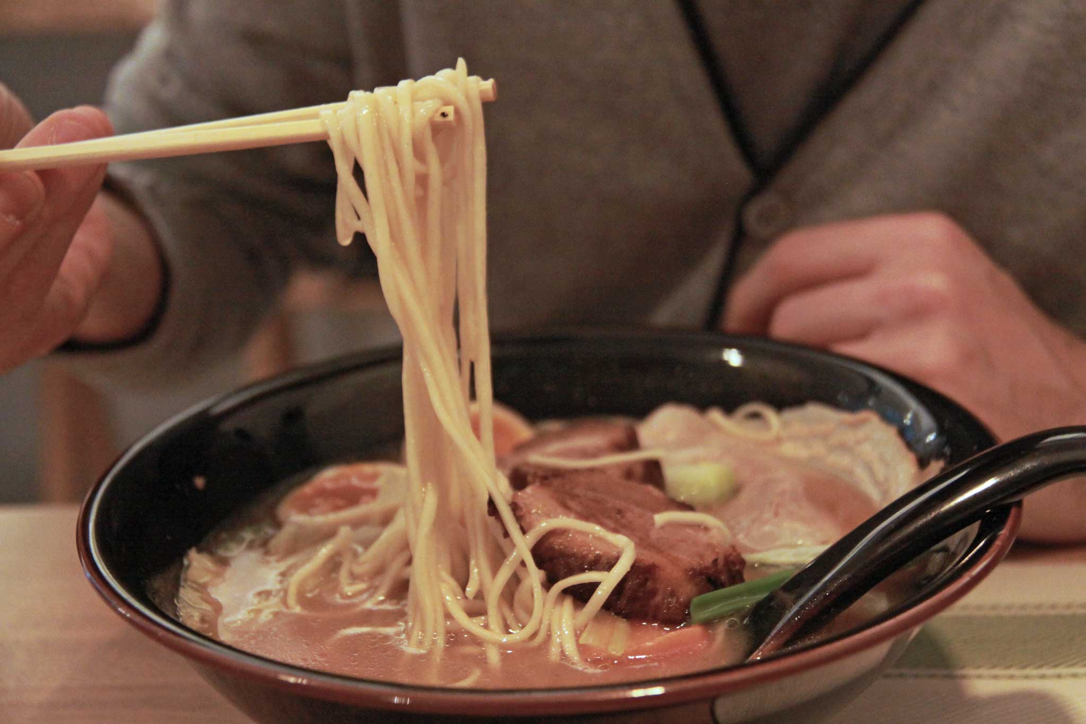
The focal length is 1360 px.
The photo places the seared pork belly slice at (x=630, y=517) at a depth of 33.0 cm.
The green onion piece at (x=734, y=597) lies at a distance from the seared pork belly slice at (x=630, y=517) of about 3.5 cm.
The spot at pixel (x=859, y=464) is more remote from the camera than the green onion piece at (x=734, y=597) by 6.9 cm.
Measured from the camera, the closer of the spot at pixel (x=849, y=166) and the spot at pixel (x=1009, y=354) is the spot at pixel (x=1009, y=354).
From where the picture was taken, the spot at pixel (x=842, y=109) is about 46.5 cm away.
